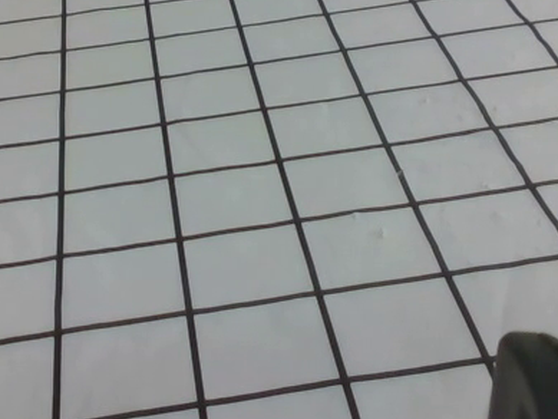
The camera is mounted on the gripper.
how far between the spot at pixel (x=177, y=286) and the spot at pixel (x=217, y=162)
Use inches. ~2.9 in
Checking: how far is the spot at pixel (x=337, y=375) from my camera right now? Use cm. 29.7 cm or so.
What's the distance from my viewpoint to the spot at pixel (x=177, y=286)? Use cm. Close to 33.0 cm.
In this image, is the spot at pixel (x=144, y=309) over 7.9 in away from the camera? yes
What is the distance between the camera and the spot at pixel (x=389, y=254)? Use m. 0.337 m or so.
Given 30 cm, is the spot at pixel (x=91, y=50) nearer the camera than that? no
